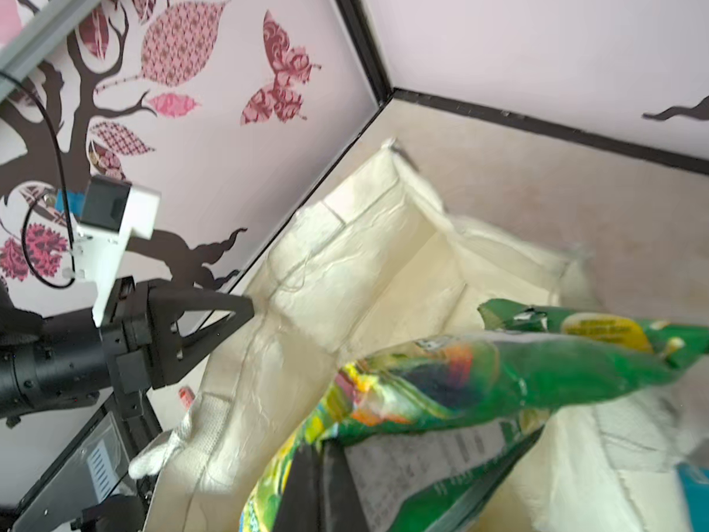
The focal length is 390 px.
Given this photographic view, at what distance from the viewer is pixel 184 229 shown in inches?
26.32

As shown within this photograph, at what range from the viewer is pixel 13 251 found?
0.51 metres

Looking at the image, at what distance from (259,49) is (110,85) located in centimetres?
24.0

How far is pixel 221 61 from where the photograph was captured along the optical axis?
58.8 cm

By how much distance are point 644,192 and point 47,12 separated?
739 mm

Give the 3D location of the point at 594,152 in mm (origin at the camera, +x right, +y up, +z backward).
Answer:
(325, 148, -564)

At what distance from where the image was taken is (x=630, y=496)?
0.22 m

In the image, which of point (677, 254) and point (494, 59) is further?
point (494, 59)

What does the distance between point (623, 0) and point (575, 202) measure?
218mm

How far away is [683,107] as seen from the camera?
503 mm

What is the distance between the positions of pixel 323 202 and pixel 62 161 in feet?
1.41

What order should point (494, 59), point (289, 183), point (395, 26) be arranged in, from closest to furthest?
point (494, 59) < point (395, 26) < point (289, 183)

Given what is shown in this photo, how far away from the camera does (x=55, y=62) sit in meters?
0.45

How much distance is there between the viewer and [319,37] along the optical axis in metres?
0.69

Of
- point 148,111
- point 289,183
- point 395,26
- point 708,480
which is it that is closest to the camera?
point 708,480

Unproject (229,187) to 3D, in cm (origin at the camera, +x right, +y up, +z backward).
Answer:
(-23.2, 13.6, -69.5)

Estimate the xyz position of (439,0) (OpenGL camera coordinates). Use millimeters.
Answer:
(128, 383, -594)

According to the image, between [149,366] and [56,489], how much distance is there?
60.0 cm

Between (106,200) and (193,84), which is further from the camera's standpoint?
(193,84)

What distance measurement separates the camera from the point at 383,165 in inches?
11.61

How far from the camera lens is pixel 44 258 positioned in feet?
1.76

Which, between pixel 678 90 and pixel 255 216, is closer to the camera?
pixel 678 90

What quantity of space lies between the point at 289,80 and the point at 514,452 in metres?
0.70
